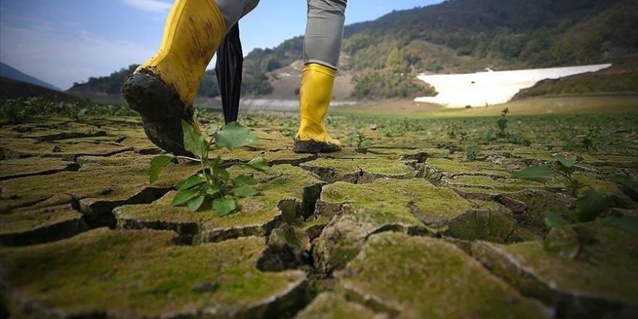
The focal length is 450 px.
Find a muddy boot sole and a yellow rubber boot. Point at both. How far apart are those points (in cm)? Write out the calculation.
Muddy boot sole: at (158, 110), depth ≈ 103.4 cm
Yellow rubber boot: at (315, 110), depth ≈ 153.1 cm
Gap across the image ≈ 36.3 cm
Depth gap = 153.1 - 103.4 = 49.7 cm
Total distance = sqrt(gap across the image^2 + depth gap^2) = sqrt(36.3^2 + 49.7^2) = 61.5 cm
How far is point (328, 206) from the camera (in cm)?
90.1
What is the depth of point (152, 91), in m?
0.996
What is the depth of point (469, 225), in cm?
81.1
